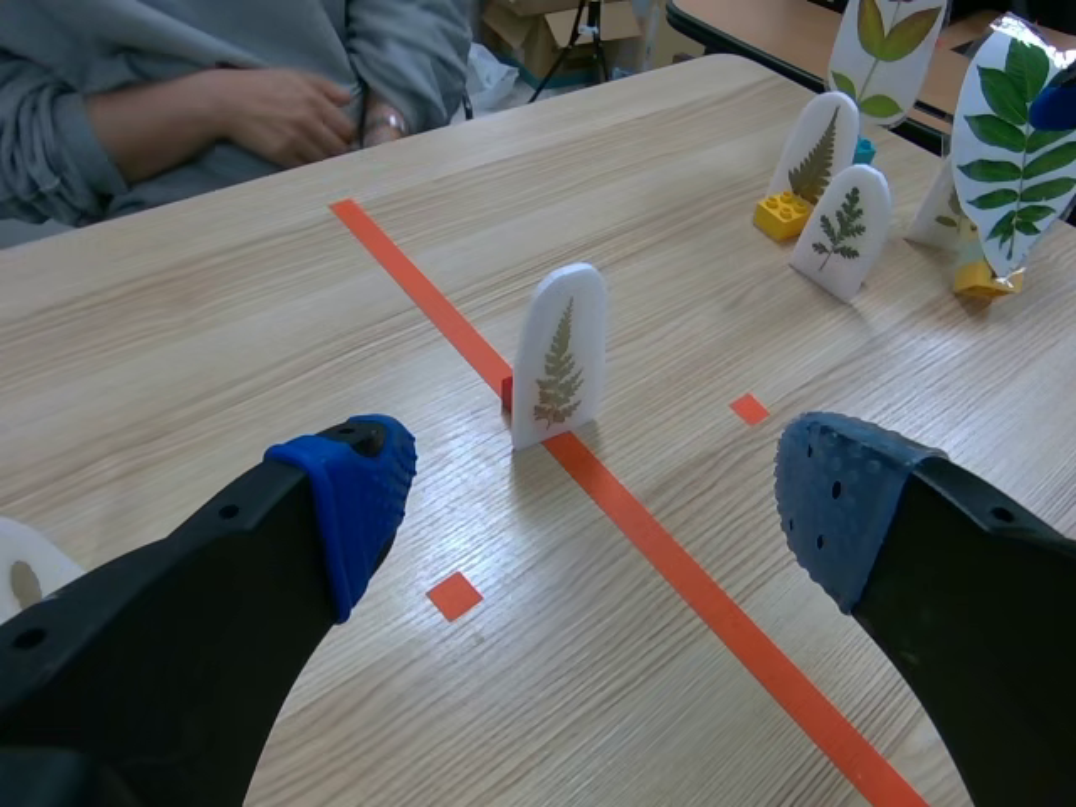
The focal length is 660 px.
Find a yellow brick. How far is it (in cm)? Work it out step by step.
Position in the image: (782, 214)
Edge pixels: (770, 237), (791, 193)
Span in the image = √((791 - 770)² + (237 - 193)²) = 49 px
Physical span ≈ 4.1 cm
Distance from the camera = focal length · physical span / span in the image = 660 · 4.1 / 49 = 55.2 cm
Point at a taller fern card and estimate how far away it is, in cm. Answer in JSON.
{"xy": [559, 374], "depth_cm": 34.4}
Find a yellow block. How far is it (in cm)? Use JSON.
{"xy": [977, 281], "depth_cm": 48.9}
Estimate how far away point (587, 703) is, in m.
0.295
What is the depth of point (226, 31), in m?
0.612
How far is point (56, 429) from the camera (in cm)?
36.4
